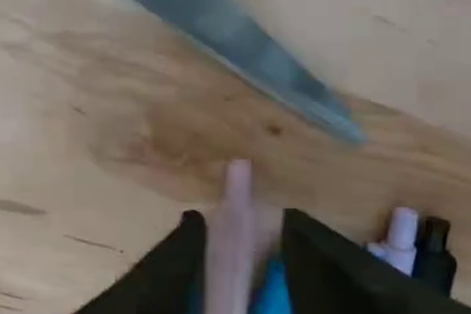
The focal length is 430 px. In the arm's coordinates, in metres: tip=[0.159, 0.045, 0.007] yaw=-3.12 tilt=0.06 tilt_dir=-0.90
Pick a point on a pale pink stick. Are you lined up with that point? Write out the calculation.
Pale pink stick: pixel (236, 195)
Spot straight below the gripper: (242, 202)
Offset right in the picture ≈ -0.002 m
Offset up in the picture ≈ 0.002 m
Picture right, in the arm's axes = (cos(yaw), sin(yaw)) = (cos(-3.12), sin(-3.12)) = (-1.000, -0.022)
Picture up, in the arm's axes = (-sin(yaw), cos(yaw)) = (0.022, -1.000)
Move = offset right × picture right + offset up × picture up = -0.002 × (-1.000, -0.022) + 0.002 × (0.022, -1.000) = (0.002, -0.002) m
Target = tip + move = (0.159, 0.045) + (0.002, -0.002) = (0.161, 0.043) m
Distance to move = √(0.002² + (-0.002)²) = 0.003 m
Lined up (within 0.02 m)? 0.003 < 0.02, so yes
